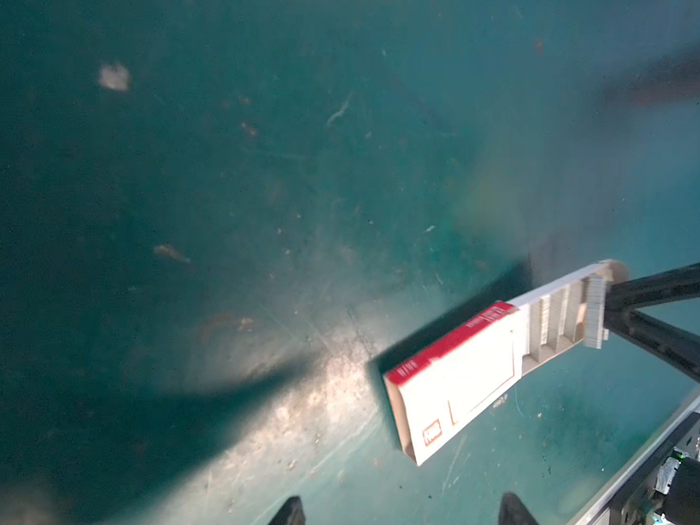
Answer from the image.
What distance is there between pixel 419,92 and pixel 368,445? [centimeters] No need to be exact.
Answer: 13
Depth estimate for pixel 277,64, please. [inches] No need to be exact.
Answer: 4
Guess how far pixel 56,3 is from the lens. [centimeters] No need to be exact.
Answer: 9
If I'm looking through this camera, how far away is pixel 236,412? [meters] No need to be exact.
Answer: 0.11
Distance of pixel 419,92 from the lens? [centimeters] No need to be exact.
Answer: 13
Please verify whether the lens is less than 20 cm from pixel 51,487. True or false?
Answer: True
